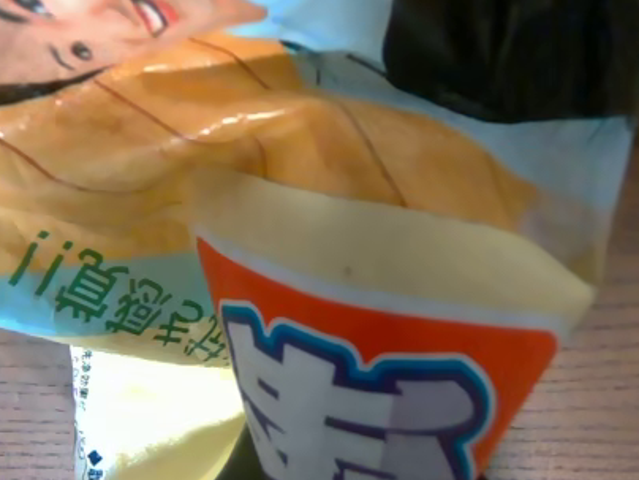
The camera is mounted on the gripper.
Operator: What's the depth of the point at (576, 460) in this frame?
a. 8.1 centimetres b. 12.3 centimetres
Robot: b
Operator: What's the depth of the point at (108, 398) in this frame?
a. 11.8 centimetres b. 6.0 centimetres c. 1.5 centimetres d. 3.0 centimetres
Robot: a
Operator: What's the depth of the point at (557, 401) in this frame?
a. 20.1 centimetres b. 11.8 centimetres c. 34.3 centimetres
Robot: b
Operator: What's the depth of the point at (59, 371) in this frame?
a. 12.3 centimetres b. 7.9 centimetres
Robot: a
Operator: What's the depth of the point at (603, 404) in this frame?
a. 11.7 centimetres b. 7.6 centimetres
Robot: a
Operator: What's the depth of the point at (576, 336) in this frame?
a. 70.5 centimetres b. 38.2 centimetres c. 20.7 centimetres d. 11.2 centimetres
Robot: d
